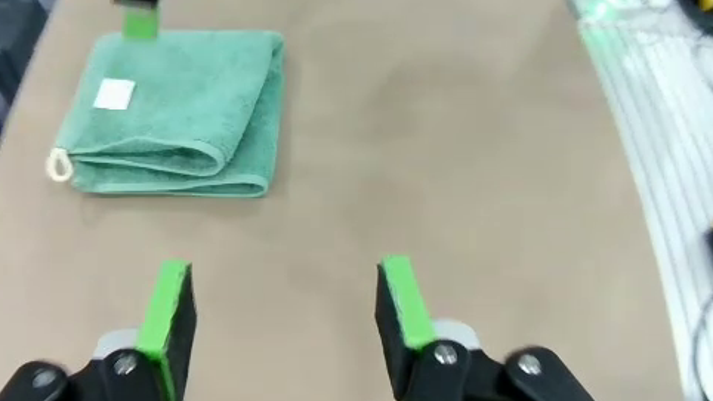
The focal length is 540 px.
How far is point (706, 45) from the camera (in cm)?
72.6
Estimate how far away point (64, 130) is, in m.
0.448
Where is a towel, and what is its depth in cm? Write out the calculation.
Location: (173, 114)
Endpoints: (68, 113), (280, 113)
Size in the image = 280 - 68 = 212 px
Actual size ≈ 19.1 cm
Distance from the camera = focal length * actual size / size in the image = 540 * 19.1 / 212 = 48.7 cm
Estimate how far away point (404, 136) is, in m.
0.460
